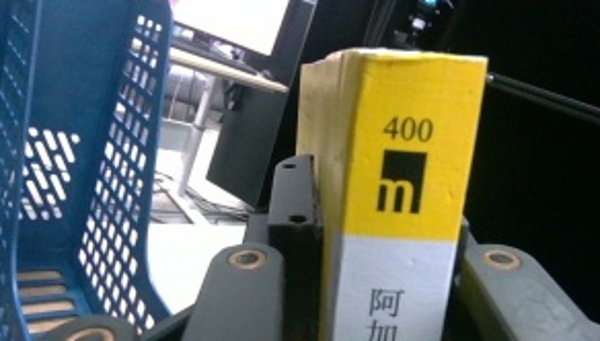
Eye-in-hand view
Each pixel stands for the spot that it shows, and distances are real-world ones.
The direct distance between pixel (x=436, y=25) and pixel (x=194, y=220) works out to 4.5 feet.
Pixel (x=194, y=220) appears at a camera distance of 7.1 feet.
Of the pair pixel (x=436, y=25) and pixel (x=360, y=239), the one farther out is pixel (x=436, y=25).
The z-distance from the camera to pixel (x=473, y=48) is 4.6 feet.
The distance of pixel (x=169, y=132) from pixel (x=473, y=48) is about 4.6 feet.
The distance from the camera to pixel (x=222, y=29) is 6.5 feet.
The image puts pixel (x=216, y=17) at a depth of 6.4 feet.
